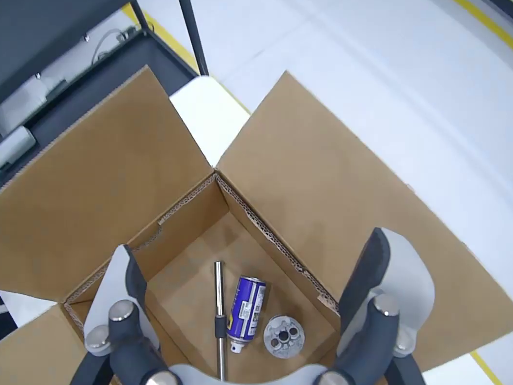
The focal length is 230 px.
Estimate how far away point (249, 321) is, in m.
0.34
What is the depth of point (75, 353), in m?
0.23
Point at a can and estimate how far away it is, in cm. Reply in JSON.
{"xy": [249, 298], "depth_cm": 34.2}
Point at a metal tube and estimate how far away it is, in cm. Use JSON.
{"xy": [221, 336], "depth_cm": 36.5}
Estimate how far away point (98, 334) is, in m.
0.08
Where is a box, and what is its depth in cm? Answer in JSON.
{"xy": [290, 206], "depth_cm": 23.8}
